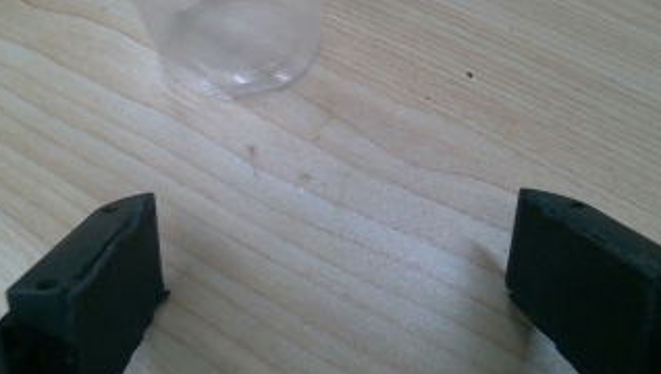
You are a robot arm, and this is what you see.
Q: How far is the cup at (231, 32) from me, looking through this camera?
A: The estimated depth of the cup at (231, 32) from the camera is 4.6 in.
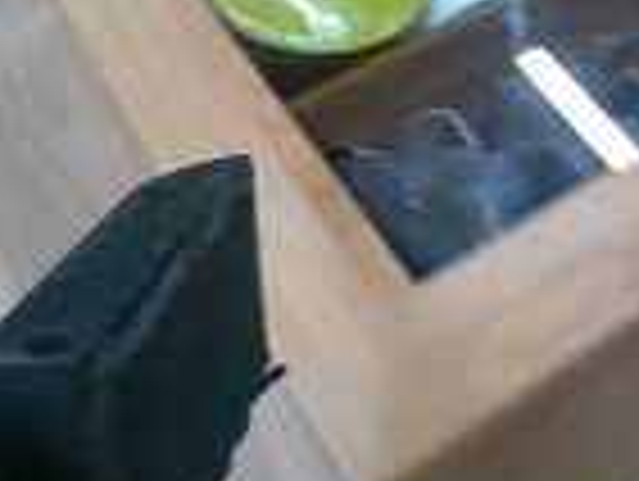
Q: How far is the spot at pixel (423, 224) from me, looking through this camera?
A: The estimated depth of the spot at pixel (423, 224) from the camera is 7.4 in.
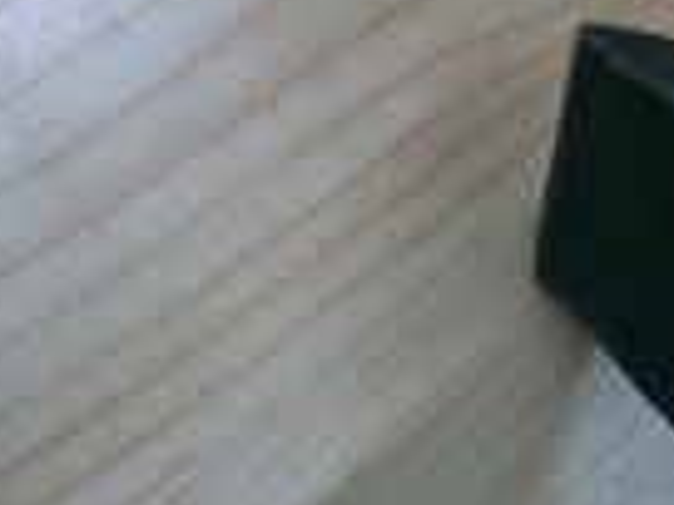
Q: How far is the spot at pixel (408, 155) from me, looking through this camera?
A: The estimated depth of the spot at pixel (408, 155) from the camera is 4.3 in.
